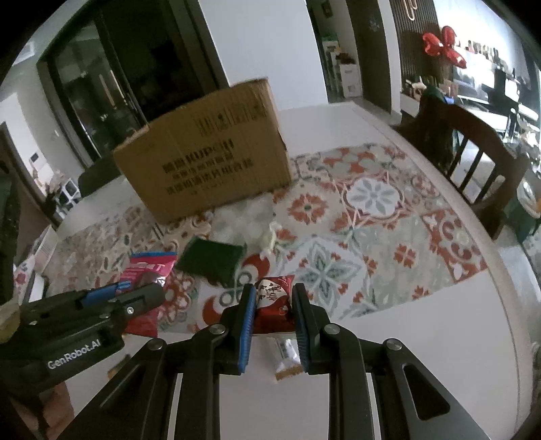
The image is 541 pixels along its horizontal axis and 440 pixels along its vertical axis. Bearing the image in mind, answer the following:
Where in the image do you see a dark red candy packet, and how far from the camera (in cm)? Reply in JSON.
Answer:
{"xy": [273, 304], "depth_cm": 11.1}

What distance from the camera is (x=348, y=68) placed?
7.677 ft

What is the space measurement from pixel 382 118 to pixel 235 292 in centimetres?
271.1

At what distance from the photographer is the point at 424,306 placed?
14.8 centimetres

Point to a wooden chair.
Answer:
(473, 151)

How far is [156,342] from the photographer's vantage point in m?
0.065

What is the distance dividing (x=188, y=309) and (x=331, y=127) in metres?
0.445

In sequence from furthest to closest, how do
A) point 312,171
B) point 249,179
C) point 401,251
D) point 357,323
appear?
1. point 312,171
2. point 249,179
3. point 401,251
4. point 357,323

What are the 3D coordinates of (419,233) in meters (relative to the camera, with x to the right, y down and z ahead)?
(0.167, 0.001, 0.197)

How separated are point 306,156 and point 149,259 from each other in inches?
11.70

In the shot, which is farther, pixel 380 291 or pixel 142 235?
pixel 142 235

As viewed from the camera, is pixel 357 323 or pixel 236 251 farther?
pixel 236 251

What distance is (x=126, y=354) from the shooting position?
17.9 centimetres

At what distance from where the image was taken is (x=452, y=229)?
0.184 metres

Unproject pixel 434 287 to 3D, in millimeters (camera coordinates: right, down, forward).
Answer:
(157, 54, 154)

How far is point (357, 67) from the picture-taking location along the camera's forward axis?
228.9 cm

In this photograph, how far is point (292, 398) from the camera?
131 mm

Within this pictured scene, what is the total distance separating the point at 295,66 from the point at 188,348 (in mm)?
1421

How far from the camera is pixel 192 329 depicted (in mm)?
192

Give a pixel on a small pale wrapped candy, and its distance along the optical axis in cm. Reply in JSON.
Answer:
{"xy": [268, 237], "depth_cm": 23.6}

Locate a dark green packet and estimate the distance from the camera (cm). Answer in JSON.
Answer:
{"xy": [211, 259], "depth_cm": 23.5}

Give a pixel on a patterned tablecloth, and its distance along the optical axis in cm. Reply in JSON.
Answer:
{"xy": [372, 210], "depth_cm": 23.6}

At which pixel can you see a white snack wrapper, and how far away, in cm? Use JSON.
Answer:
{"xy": [286, 354], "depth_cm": 15.0}
